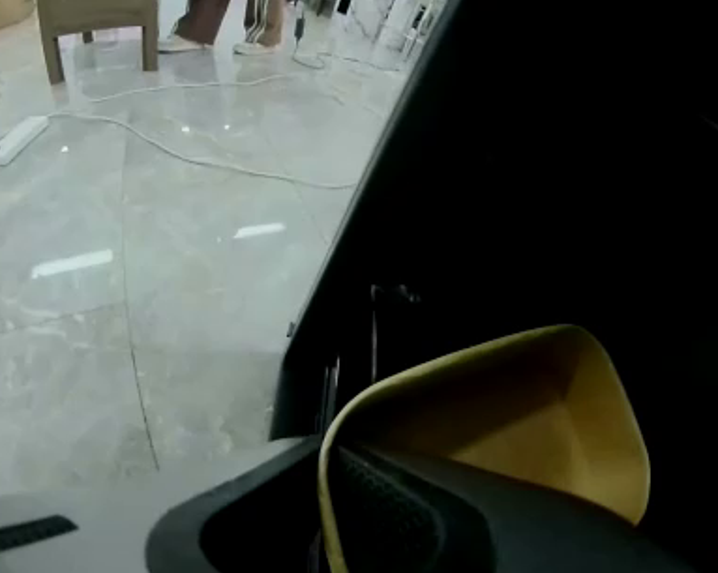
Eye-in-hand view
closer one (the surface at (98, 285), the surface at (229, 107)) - the surface at (98, 285)
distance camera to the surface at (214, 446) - 12.6 inches
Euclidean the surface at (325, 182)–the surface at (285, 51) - 53.6 inches
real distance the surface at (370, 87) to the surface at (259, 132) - 38.2 inches
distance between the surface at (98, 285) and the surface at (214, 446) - 13.1 inches
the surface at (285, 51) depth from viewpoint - 54.9 inches
